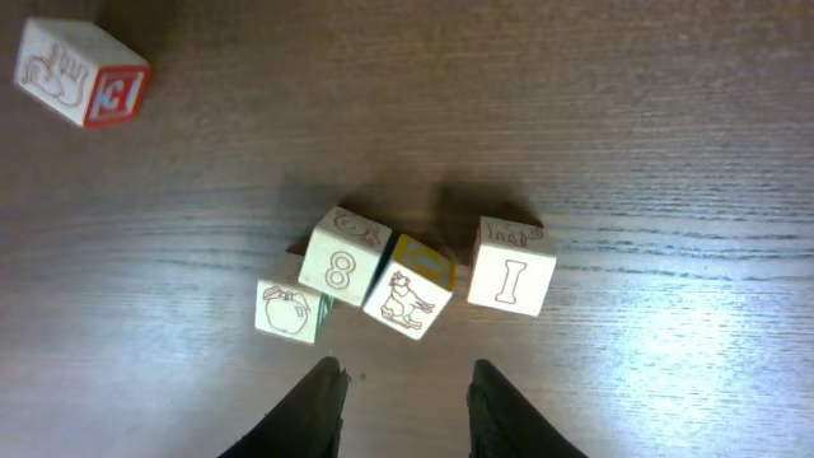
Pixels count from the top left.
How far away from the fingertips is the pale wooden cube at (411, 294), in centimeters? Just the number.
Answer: 8.4
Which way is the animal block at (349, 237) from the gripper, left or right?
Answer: left
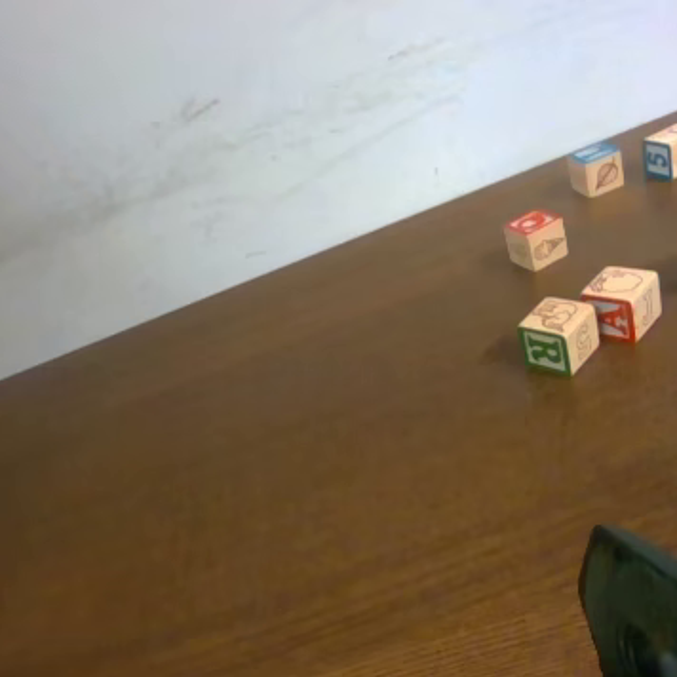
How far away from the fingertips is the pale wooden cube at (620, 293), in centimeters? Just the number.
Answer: 31.5
